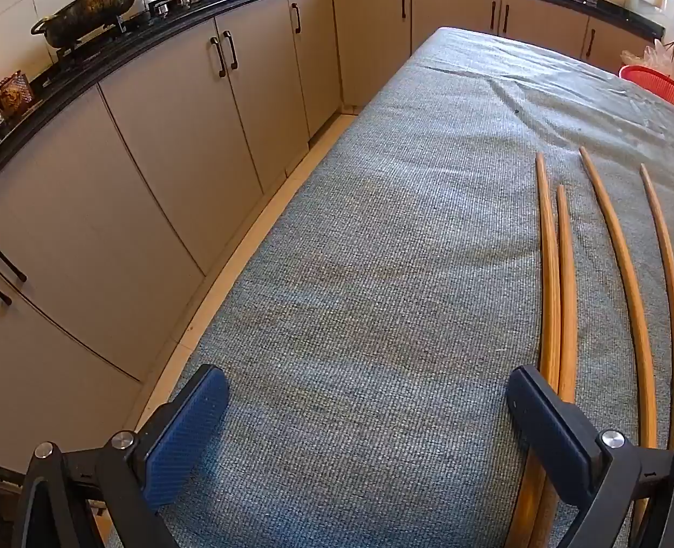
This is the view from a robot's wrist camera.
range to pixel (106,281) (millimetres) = 638
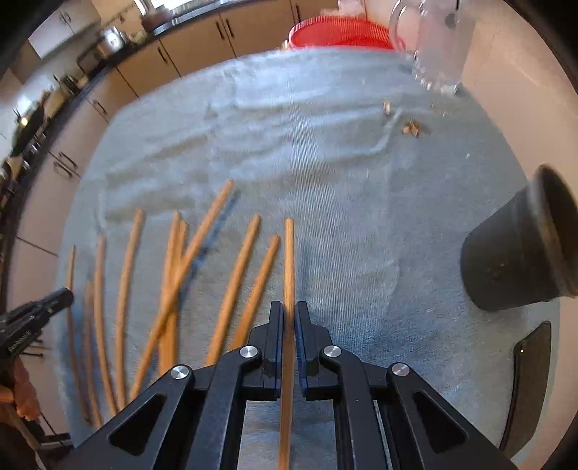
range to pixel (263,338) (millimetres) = 90
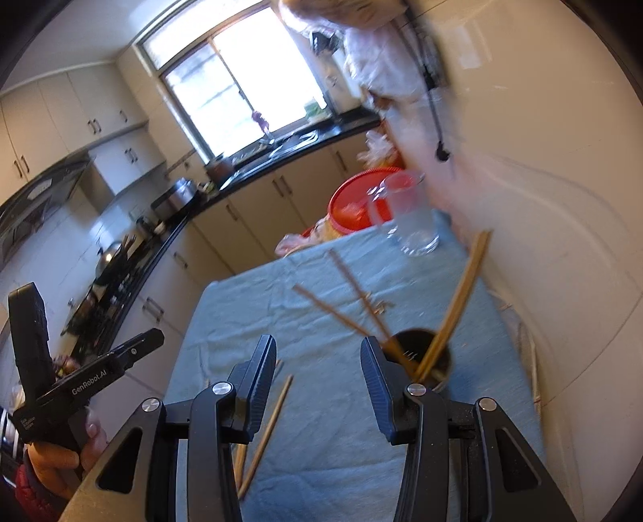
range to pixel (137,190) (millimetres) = 1676
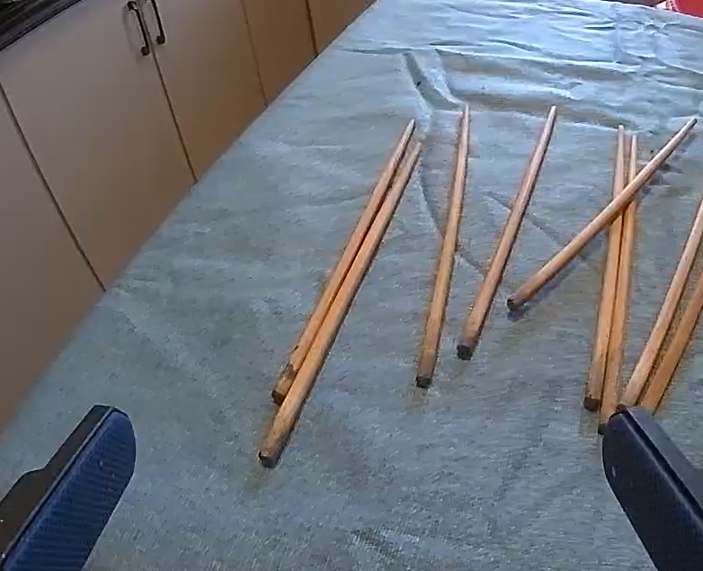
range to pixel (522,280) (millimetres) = 278
